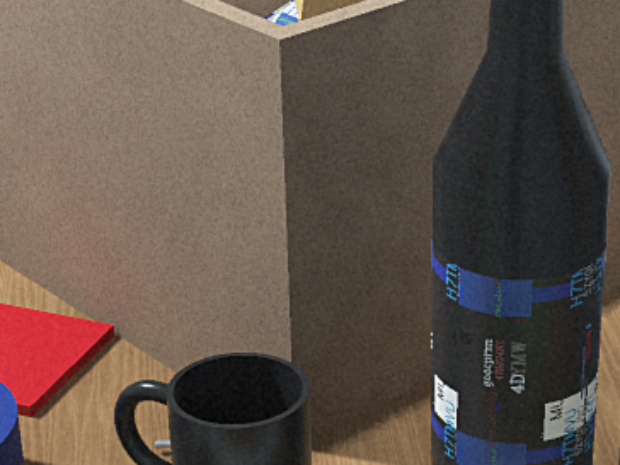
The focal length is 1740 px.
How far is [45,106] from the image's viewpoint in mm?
970

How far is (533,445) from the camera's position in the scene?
2.496 feet

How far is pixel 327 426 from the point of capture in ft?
2.932

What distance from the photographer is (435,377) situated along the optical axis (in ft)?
2.551

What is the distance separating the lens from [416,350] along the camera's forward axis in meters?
0.920

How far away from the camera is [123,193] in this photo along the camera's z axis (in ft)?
3.063

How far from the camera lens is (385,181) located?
0.860 meters
